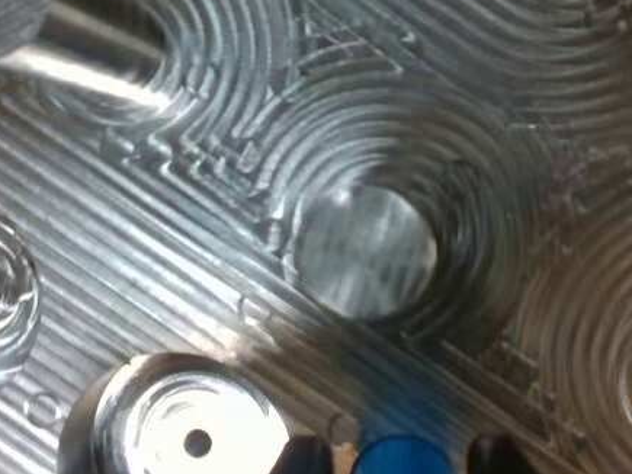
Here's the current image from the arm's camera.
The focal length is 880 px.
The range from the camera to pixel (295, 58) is 5.7 inches.
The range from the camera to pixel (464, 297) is 5.8 inches.
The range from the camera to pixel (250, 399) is 6.0 inches.
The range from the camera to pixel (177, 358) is 6.0 inches.
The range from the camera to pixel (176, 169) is 5.8 inches.
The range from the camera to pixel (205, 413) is 6.1 inches.
